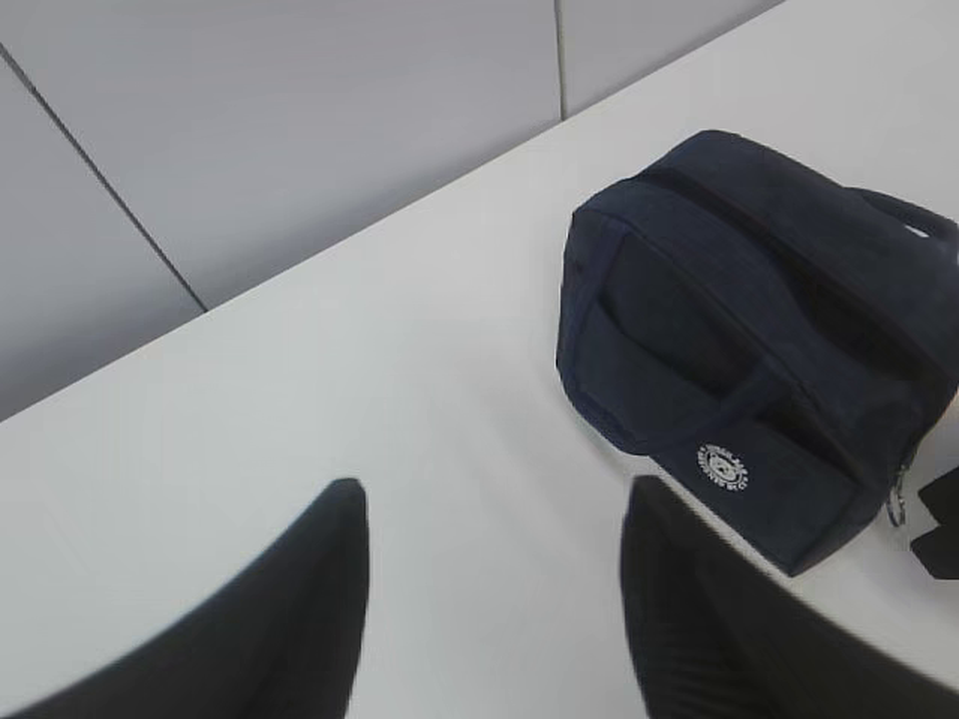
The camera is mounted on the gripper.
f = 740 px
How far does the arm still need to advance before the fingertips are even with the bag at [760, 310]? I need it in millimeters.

240

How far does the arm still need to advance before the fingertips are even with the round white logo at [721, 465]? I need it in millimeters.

280

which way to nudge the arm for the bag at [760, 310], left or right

right

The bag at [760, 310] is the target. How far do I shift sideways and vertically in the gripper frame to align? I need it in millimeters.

right: 132; down: 41

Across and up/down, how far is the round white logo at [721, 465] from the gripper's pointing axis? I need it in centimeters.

right: 13.8; down: 15.1

